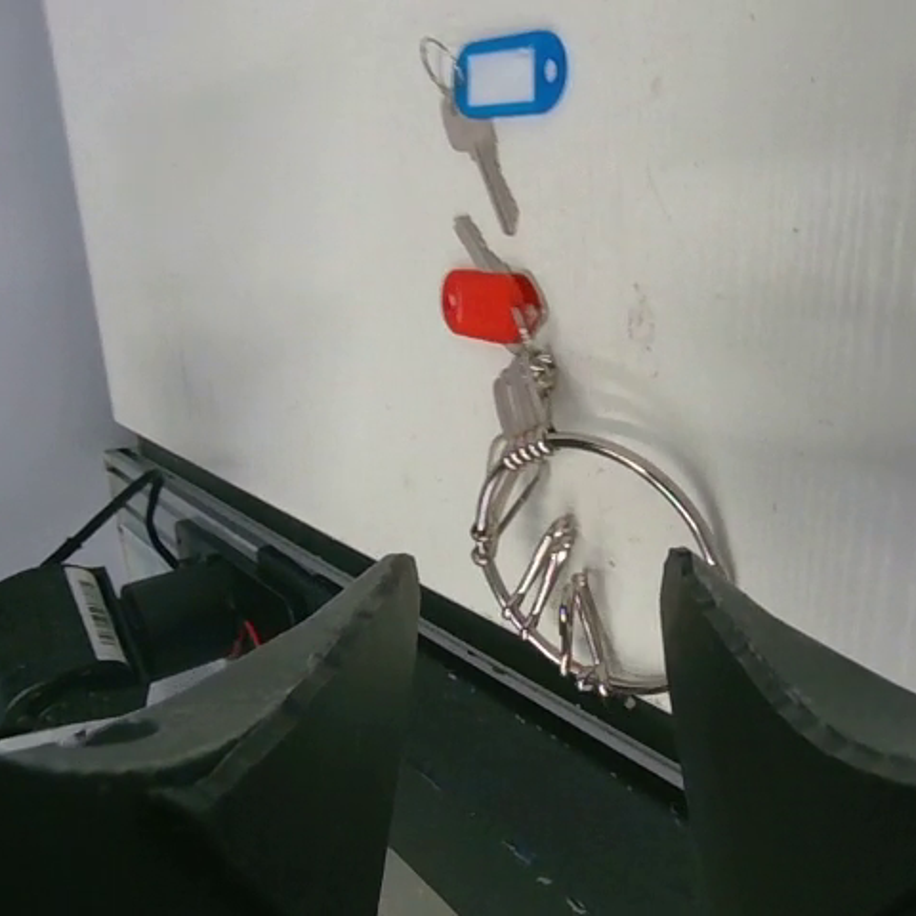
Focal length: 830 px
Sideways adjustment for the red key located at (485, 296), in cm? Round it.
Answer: Estimate: 2 cm left.
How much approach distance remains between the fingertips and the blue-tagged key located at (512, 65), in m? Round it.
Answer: 0.16 m forward.
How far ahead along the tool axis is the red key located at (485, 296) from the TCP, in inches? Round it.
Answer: Looks like 5 in.
